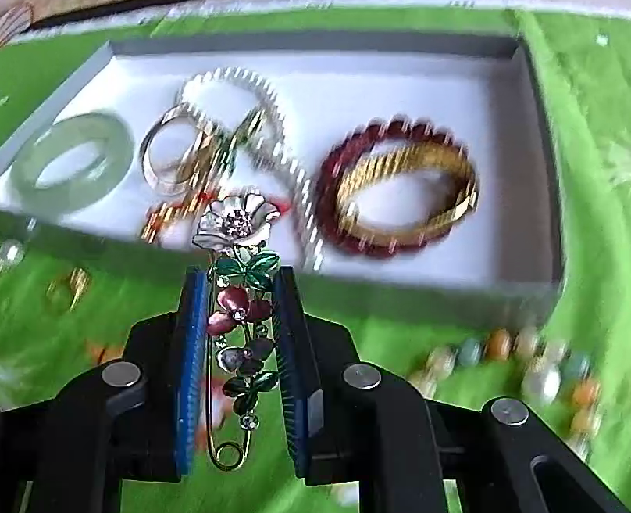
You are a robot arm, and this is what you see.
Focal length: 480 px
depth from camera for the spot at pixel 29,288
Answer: about 20.8 cm
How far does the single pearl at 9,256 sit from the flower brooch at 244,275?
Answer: about 16.9 cm
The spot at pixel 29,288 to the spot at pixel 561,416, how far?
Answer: about 23.6 cm
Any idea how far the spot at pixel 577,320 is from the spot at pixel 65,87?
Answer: about 32.5 cm
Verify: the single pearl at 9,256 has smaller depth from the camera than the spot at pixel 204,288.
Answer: no
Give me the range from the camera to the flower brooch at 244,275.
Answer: about 12.5 cm
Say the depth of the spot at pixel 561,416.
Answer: about 14.7 cm
